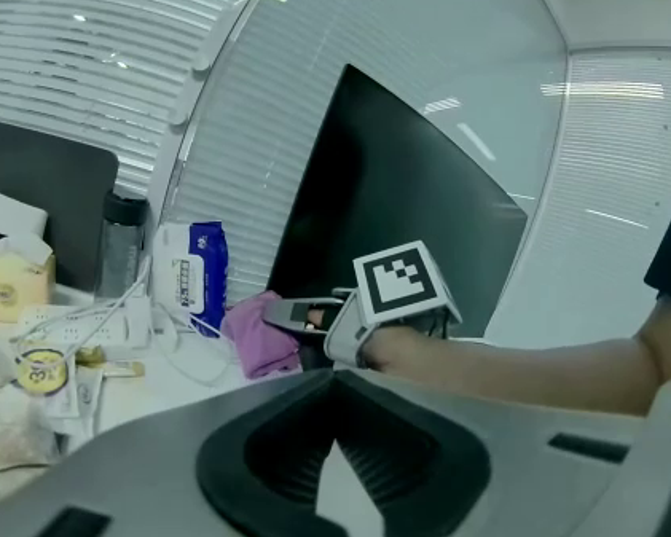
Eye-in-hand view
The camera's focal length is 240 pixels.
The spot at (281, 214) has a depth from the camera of 44.7 centimeters.
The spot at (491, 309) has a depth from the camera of 60.2 centimeters.
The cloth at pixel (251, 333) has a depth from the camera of 25.6 centimeters.
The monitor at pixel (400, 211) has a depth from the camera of 36.0 centimeters.
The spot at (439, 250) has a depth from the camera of 42.5 centimeters.
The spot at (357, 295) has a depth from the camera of 20.1 centimeters.
